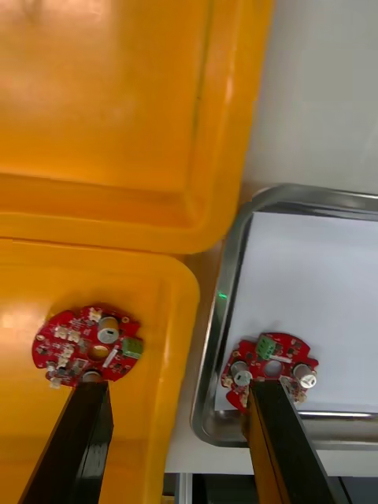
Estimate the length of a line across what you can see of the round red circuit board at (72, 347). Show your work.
Actual span ~ 8.9 cm
Endpoints: (32, 353), (139, 338)
Span in the image = sqrt((139 - 32)**2 + (353 - 338)**2) = 108 px
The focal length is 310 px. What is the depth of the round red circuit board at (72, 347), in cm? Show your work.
Distance from the camera = focal length * actual span / span in the image = 310 * 8.9 / 108 = 25.5 cm
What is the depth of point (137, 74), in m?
0.20
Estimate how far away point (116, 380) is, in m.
0.29
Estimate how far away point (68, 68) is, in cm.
19.5
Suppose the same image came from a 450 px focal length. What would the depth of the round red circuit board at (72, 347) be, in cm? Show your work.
Distance from the camera = focal length * actual span / span in the image = 450 * 8.9 / 108 = 37.1 cm
